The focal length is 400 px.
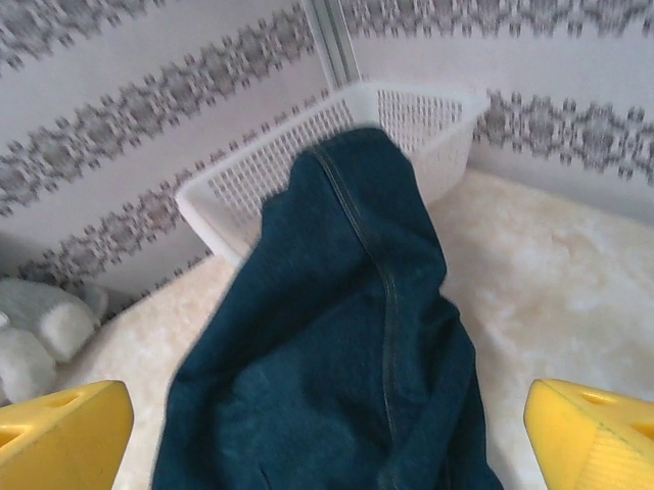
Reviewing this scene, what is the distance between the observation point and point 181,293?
0.547 m

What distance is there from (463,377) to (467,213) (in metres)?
0.244

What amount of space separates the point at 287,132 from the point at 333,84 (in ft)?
0.471

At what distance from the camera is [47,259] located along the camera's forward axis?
54.4 cm

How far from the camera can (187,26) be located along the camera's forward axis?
0.523m

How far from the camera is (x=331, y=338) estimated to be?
0.328m

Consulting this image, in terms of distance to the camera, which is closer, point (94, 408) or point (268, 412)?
point (94, 408)

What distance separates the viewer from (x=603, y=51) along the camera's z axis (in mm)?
344

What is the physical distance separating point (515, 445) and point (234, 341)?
0.224 meters

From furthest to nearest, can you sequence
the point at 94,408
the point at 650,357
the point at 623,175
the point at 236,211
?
the point at 236,211 > the point at 623,175 > the point at 650,357 > the point at 94,408

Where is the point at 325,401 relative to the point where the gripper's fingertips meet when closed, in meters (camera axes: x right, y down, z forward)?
(-0.002, 0.075, 0.196)

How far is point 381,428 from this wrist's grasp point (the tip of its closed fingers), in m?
0.211

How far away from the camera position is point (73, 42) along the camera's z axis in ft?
1.532

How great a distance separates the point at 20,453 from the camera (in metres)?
0.061

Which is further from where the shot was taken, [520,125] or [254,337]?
[520,125]

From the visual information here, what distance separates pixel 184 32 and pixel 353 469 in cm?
54.3

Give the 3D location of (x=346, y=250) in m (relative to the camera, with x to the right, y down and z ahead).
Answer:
(0.016, 0.001, 0.323)

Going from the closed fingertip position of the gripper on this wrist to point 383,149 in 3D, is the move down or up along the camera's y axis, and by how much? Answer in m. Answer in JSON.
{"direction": "up", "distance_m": 0.124}

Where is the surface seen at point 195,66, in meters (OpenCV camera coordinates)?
(-0.181, -0.251, 0.548)

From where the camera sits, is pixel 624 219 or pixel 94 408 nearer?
pixel 94 408

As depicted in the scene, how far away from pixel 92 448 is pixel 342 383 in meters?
0.239

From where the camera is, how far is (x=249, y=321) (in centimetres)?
32.5

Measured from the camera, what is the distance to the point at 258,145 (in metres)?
0.574

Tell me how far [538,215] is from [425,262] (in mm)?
190

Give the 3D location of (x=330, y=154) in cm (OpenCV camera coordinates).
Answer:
(0.3, -7.7, 32.7)

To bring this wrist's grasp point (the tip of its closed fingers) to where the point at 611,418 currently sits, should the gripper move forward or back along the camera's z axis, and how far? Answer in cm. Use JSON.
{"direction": "back", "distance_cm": 2.1}

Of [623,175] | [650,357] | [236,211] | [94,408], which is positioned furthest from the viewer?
[236,211]
